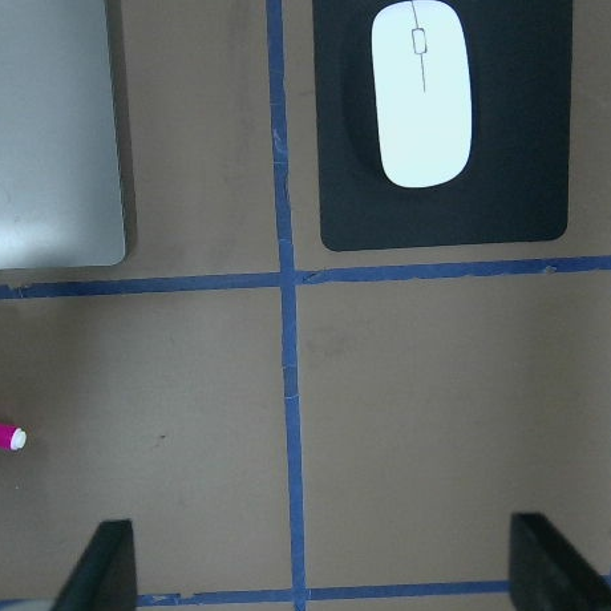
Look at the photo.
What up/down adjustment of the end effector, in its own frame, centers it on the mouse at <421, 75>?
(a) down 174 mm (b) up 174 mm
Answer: (b)
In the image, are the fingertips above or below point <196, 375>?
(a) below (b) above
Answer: (a)
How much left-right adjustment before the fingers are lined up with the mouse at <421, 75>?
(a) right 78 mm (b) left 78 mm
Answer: (a)
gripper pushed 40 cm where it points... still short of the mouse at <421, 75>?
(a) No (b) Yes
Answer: (a)
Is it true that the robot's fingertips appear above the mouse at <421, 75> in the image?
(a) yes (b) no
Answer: (b)
